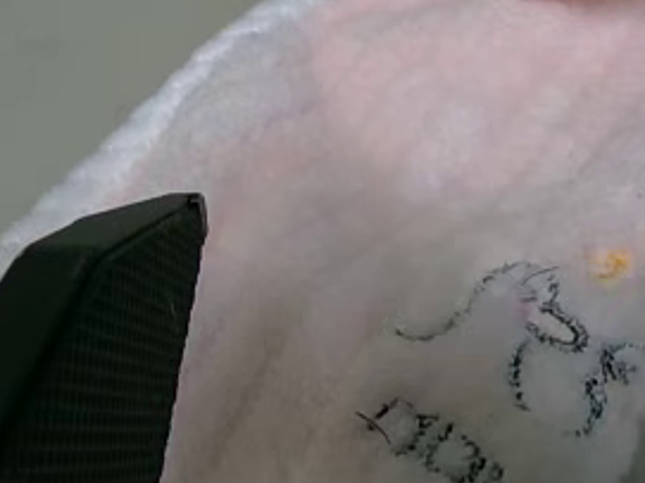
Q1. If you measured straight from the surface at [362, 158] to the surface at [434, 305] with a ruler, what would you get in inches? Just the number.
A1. 1.7

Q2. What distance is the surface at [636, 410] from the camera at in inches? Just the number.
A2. 6.2

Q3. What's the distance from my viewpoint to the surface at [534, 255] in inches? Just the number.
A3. 6.8

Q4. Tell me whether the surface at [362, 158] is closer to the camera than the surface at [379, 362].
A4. no

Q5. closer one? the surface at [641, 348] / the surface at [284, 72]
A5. surface at [641, 348]

